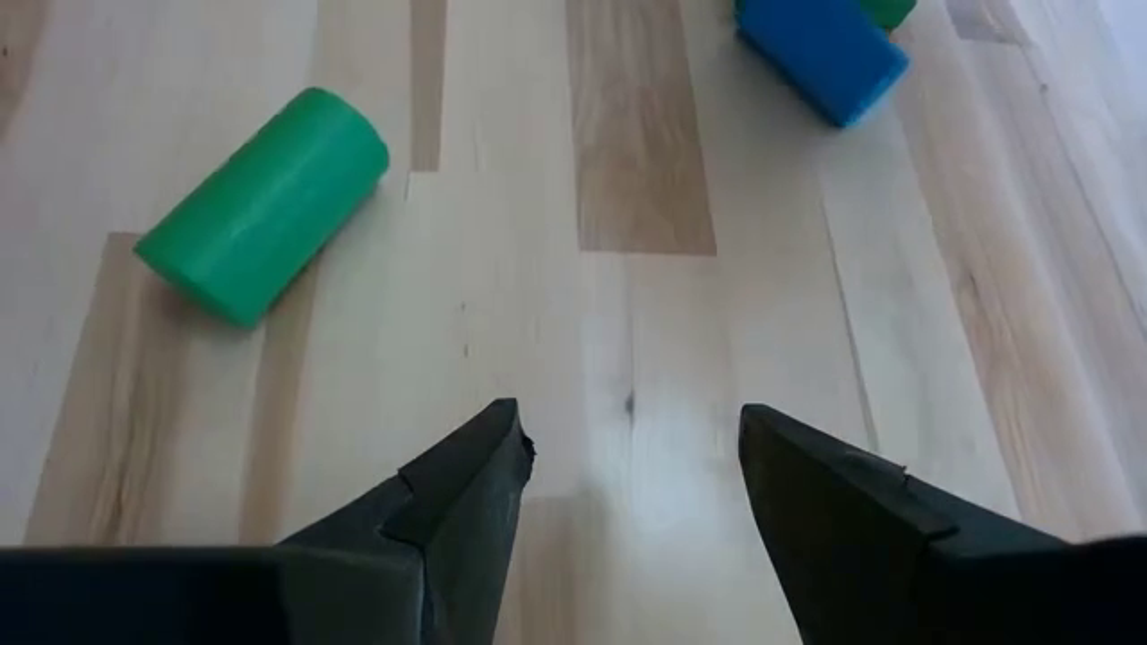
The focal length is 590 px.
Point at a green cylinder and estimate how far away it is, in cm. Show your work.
Pixel: (228, 248)
Endpoints: (186, 293), (363, 117)
Size in the image = sqrt((363 - 186)**2 + (293 - 117)**2) = 250 px
True size ~ 6.2 cm
Distance = focal length * true size / size in the image = 590 * 6.2 / 250 = 14.6 cm
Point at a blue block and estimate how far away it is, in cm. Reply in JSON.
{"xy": [830, 51], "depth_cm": 20.2}
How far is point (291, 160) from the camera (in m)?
0.147
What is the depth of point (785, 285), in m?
0.192
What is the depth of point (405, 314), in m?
0.165
